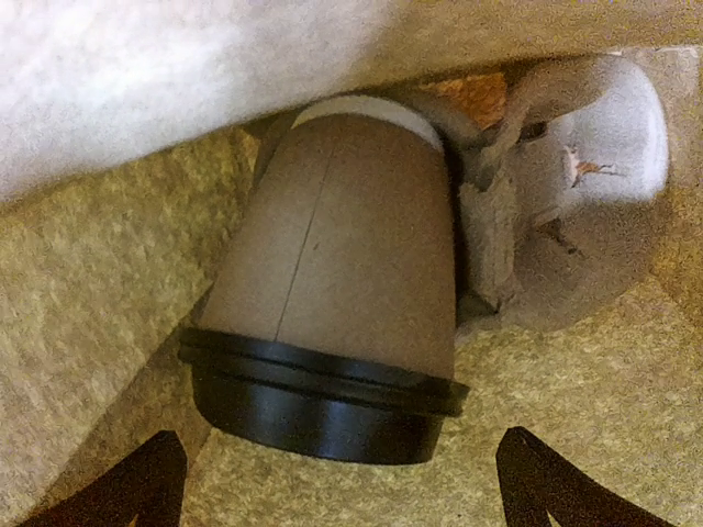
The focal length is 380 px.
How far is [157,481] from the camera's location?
0.253ft

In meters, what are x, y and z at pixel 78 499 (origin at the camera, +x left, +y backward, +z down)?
(0.055, -0.054, 0.049)

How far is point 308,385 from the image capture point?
0.083 m

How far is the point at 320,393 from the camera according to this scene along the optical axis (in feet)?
0.271

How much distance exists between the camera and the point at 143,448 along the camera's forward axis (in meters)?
0.078

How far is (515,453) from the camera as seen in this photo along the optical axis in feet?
0.274

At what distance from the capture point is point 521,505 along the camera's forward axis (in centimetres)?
7.8

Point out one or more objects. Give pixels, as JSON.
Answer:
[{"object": "takeout coffee", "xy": [341, 253]}]

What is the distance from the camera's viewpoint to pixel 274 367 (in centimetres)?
8.3

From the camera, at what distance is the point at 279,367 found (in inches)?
3.27

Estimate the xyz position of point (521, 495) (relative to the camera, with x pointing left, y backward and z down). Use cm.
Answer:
(-4.7, -7.9, 6.1)
